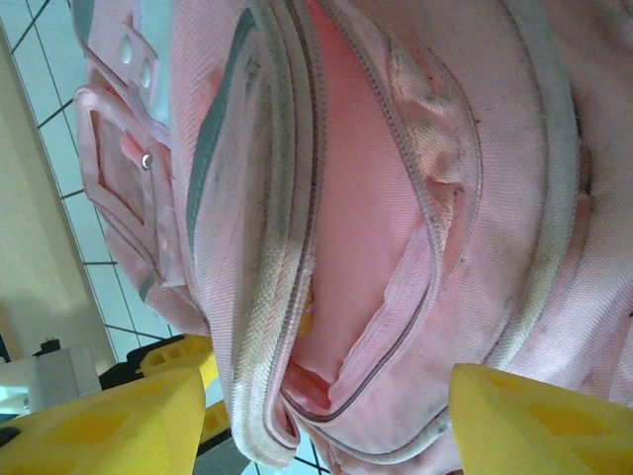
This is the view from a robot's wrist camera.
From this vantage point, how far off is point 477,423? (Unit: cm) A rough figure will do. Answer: about 8cm
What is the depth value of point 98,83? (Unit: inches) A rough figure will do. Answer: about 11in
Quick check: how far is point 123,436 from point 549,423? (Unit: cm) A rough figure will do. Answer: about 7cm
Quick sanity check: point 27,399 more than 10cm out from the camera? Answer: yes
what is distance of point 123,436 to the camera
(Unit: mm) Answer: about 62mm
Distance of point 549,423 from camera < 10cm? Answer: yes
